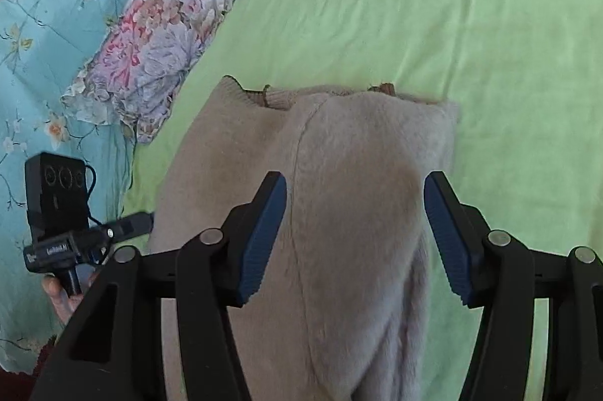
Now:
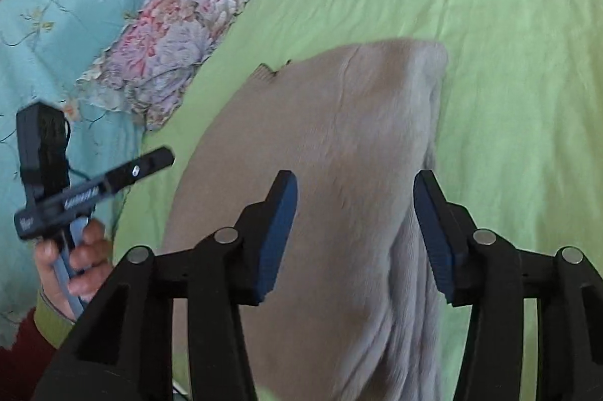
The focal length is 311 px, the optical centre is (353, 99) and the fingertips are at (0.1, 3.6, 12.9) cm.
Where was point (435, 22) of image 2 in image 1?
[449, 48]
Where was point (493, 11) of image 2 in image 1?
[526, 37]
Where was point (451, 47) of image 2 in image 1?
[469, 90]
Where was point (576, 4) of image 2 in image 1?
out of view
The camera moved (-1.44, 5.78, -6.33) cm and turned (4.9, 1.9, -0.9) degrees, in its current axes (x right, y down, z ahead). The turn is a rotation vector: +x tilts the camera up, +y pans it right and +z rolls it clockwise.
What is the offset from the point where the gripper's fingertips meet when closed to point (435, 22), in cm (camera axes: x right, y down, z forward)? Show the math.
In image 1: (449, 48)
Lens distortion: small
With the camera's turn undone = (449, 48) rotated by (-4.9, -1.9, 0.9) degrees = (437, 77)
Parallax in y = 77 - 22 = 55 px
Pixels from centre = 77 - 99 = -22 px
Depth = (focal length × move down - pixels from centre × move ahead) / parallax = (311 × 5.78 - (-22) × (-6.33)) / 55 = (1797.58 - 139.26) / 55 = 1658.32 / 55 = 30.2 cm
Right of the camera ≈ 8.3 cm
Down from the camera ≈ -7.8 cm
Offset = (right, down, depth) - fingertips = (8.3, -7.8, 30.2) - (0.1, 3.6, 12.9) = (8.2, -11.4, 17.3) cm
Would the fingertips close on that exact spot? no
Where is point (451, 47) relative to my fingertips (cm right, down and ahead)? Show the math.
In image 1: (469, 90)
Lens distortion: small
With the camera's turn undone = (469, 90) rotated by (-4.9, -1.9, 0.9) degrees = (457, 118)
Parallax in y = 118 - 47 = 71 px
Pixels from centre = 118 - 99 = 19 px
Depth = (focal length × move down - pixels from centre × move ahead) / parallax = (311 × 5.78 - 19 × (-6.33)) / 71 = (1797.58 - (-120.27)) / 71 = 1917.85 / 71 = 27.0 cm
Right of the camera ≈ 8.9 cm
Down from the camera ≈ -4.7 cm
Offset = (right, down, depth) - fingertips = (8.9, -4.7, 27.0) - (0.1, 3.6, 12.9) = (8.8, -8.3, 14.1) cm
Would the fingertips close on that exact spot? no
